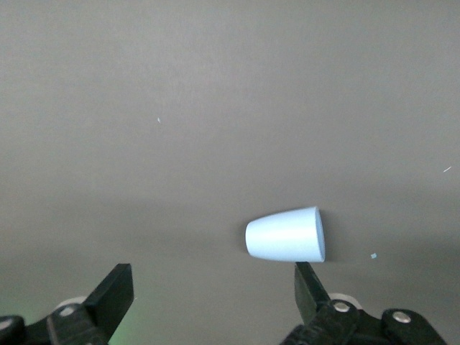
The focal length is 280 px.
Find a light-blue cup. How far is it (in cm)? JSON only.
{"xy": [290, 235], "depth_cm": 38.5}
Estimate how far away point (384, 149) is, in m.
0.40
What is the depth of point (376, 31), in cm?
38.5
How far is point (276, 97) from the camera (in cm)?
43.1
